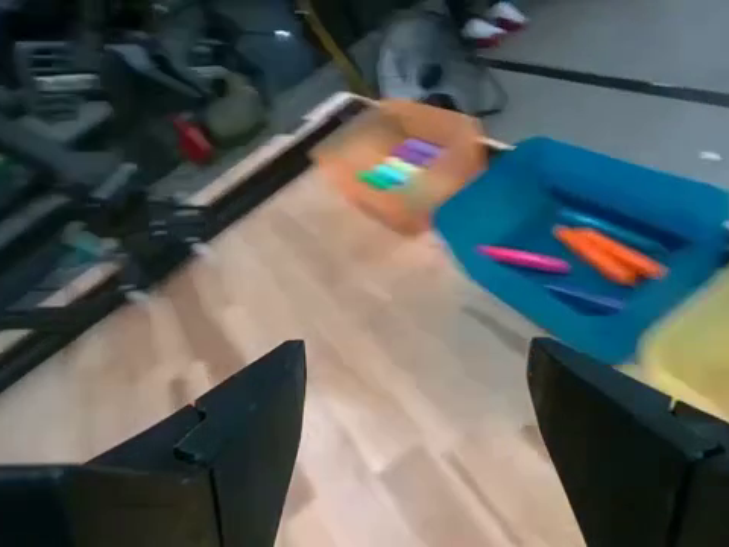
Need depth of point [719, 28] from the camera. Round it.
194 centimetres
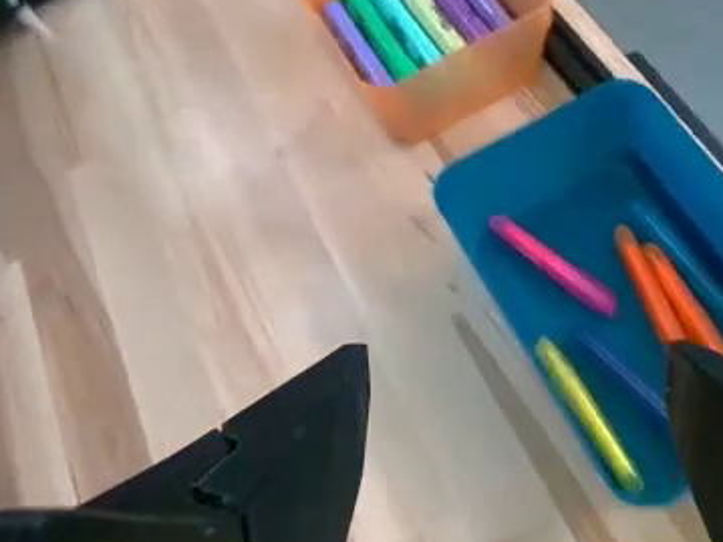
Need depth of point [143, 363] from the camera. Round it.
40 centimetres
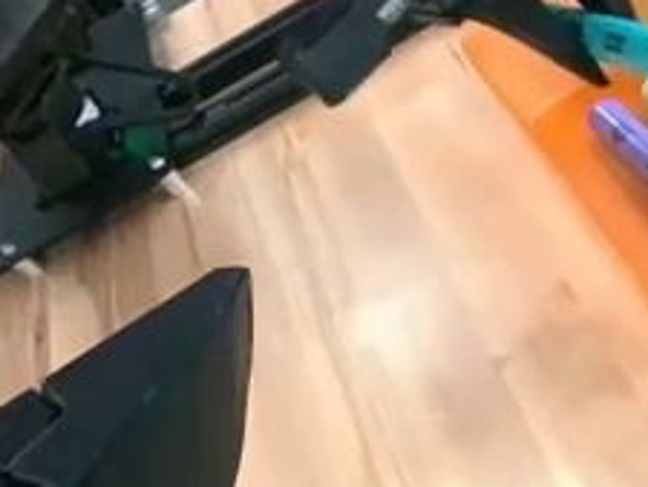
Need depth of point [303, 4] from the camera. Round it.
62 centimetres
